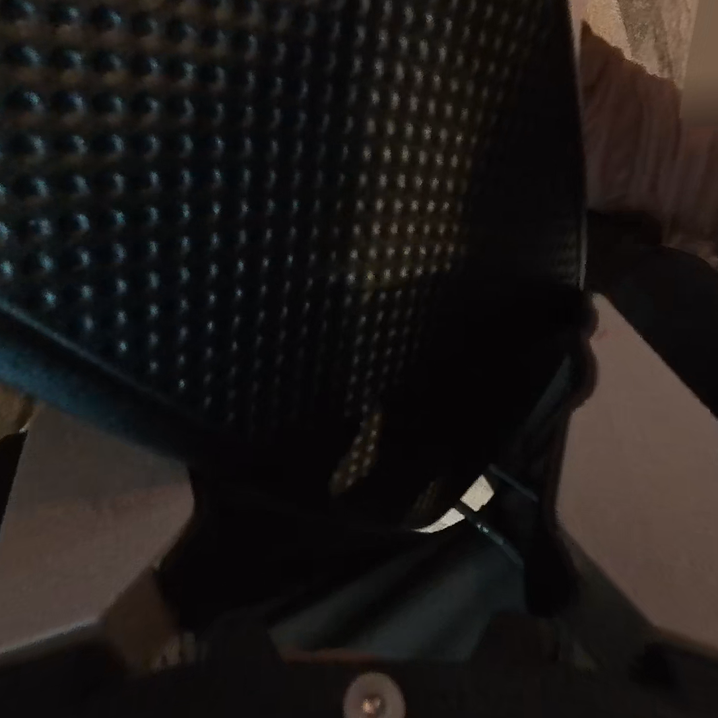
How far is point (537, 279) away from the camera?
0.110 metres

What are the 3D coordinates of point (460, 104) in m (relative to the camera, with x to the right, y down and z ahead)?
(0.016, -0.040, 0.081)

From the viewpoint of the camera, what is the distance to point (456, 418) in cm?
11.4

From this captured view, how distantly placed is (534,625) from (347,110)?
6.8 centimetres

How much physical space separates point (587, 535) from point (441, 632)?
0.242 metres

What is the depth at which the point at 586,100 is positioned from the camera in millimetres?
316

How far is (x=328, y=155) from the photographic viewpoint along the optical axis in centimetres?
7.2

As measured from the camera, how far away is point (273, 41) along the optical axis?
0.207ft

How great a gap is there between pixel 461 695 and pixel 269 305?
0.174 feet

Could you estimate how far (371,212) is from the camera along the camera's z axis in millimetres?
81

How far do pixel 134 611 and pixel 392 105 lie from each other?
7.4 centimetres

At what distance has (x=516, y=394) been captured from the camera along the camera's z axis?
12.4 centimetres

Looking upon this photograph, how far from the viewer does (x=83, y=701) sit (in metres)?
0.057

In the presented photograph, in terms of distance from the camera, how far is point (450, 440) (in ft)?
0.380

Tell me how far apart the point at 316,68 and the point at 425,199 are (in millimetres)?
27

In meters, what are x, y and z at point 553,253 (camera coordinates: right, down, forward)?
(0.041, -0.022, 0.109)

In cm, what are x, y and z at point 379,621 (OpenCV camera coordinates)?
(1.1, 13.3, 27.7)

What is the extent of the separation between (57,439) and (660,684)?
0.290 ft
